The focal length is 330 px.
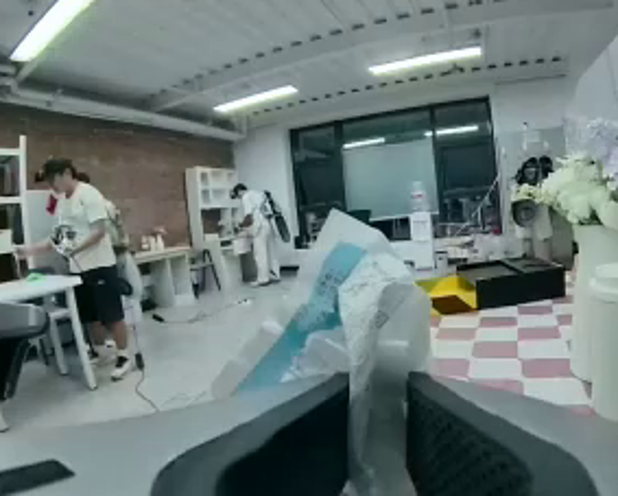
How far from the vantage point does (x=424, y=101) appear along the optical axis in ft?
15.17

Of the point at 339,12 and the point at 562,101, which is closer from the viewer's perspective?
the point at 339,12

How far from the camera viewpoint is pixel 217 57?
3578 millimetres

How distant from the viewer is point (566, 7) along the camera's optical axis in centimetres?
198.1

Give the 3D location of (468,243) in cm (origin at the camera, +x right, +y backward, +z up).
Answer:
(203.7, -390.7, 3.1)

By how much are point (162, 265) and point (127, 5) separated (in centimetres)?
322.8

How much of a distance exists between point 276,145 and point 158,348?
390.8cm

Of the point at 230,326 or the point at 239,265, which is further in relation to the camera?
the point at 239,265

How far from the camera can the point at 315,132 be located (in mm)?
5685

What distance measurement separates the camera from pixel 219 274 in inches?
206.34

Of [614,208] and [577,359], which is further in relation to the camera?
[577,359]

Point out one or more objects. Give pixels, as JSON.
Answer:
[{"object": "wrapper", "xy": [387, 374]}]

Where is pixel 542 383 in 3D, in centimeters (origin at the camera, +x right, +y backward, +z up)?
(34.5, -41.0, -22.0)

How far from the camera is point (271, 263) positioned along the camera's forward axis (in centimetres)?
519.2

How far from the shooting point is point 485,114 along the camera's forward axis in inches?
170.11

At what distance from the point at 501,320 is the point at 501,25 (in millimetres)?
3722

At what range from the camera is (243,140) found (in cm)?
606.5

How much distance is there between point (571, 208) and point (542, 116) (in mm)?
4933
